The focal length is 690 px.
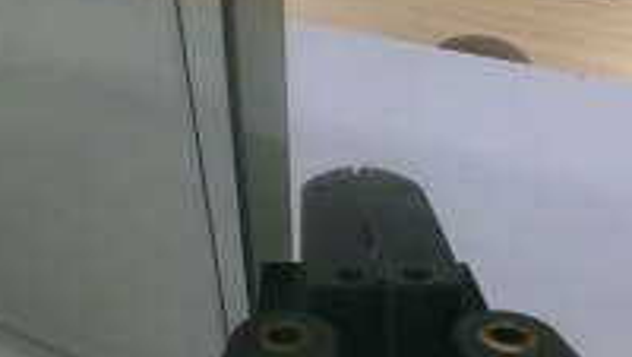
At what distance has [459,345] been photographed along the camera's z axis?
0.225 feet

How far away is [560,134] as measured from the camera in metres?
0.273

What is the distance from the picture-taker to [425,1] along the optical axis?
37.7 cm

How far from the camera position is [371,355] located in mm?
80

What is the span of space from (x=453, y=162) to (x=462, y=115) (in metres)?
0.027

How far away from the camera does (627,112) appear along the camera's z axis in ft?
0.917

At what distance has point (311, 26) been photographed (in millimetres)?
331

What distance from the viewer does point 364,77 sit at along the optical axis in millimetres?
303

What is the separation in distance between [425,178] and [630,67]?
0.452 ft

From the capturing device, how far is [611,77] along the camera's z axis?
0.325 m

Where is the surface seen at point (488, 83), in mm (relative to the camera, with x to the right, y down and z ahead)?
(73, -41, 296)

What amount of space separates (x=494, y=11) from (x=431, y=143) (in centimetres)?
13.0

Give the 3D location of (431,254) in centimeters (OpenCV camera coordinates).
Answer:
(1.4, 0.9, 8.7)

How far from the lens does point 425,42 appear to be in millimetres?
352

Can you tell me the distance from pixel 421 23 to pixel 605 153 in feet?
0.438

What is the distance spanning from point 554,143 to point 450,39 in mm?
103

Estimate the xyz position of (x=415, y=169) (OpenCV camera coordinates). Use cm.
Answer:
(3.8, -0.4, 26.4)
